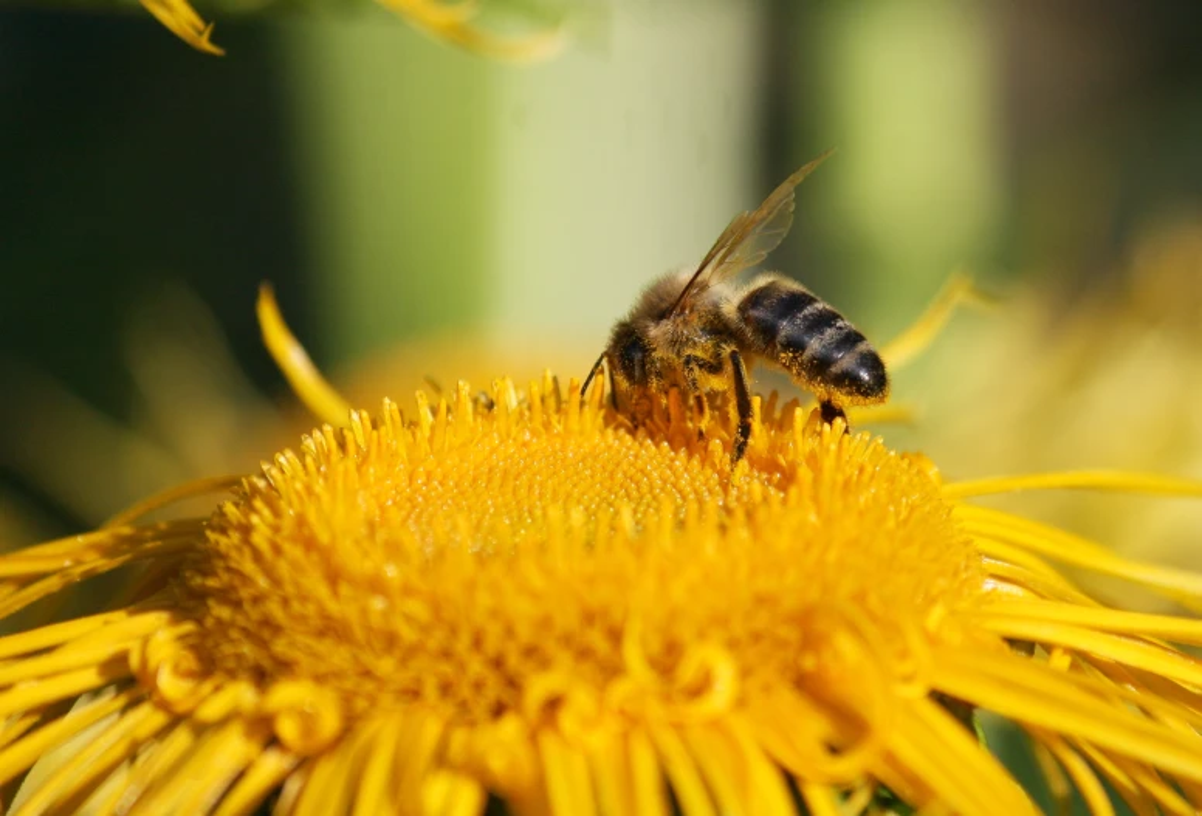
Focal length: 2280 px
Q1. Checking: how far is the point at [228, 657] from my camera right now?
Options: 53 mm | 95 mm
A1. 95 mm

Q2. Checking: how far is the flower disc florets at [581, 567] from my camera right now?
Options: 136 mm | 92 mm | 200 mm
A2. 92 mm

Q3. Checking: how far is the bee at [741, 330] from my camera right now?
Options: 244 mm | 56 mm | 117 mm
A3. 117 mm

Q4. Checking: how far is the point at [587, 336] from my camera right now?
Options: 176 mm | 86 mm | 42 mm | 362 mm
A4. 176 mm

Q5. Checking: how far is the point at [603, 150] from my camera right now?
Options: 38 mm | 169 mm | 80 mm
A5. 169 mm

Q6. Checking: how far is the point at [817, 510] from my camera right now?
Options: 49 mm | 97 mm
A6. 97 mm

